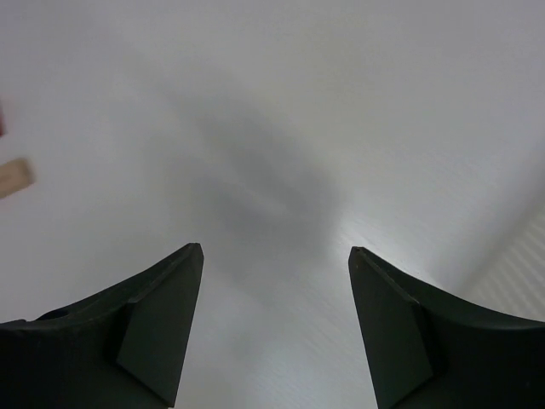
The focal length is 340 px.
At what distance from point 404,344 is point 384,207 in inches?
9.23

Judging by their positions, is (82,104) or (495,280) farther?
(82,104)

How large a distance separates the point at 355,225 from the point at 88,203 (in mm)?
261

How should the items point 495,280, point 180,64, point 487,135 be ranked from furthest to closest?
1. point 180,64
2. point 487,135
3. point 495,280

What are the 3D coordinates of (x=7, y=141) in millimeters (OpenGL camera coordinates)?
(-275, 68, -335)

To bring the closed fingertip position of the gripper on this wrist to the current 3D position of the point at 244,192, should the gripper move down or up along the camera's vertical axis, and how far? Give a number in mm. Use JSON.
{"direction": "up", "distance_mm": 37}

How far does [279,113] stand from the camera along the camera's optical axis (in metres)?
0.31

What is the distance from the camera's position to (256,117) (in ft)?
1.03

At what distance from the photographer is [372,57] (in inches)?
12.05

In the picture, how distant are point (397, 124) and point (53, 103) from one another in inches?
13.21

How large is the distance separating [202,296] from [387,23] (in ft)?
1.01

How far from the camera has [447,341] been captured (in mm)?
63

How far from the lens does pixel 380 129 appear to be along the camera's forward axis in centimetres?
30.6

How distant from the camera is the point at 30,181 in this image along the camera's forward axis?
33.4 cm

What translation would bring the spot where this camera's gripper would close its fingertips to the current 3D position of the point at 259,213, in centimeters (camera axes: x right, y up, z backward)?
(-1.6, 1.7, -16.8)

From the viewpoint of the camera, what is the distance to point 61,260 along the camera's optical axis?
33.3cm

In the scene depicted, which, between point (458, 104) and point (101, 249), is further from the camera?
point (101, 249)

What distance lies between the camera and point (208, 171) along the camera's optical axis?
320 mm

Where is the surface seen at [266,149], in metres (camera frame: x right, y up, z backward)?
(-0.012, 0.055, -0.315)

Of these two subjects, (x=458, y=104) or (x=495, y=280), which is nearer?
(x=495, y=280)

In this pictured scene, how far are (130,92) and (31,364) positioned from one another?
325mm

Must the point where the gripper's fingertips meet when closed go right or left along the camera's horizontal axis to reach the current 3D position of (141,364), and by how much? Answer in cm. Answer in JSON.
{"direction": "left", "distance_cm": 3.2}

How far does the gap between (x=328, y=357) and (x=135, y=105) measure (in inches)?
11.97

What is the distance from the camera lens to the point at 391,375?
0.10 metres

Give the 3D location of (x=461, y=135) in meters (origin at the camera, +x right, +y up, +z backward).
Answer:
(0.166, 0.066, -0.301)

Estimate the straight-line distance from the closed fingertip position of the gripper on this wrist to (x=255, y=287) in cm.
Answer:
17.8

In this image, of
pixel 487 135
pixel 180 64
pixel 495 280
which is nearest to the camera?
pixel 495 280
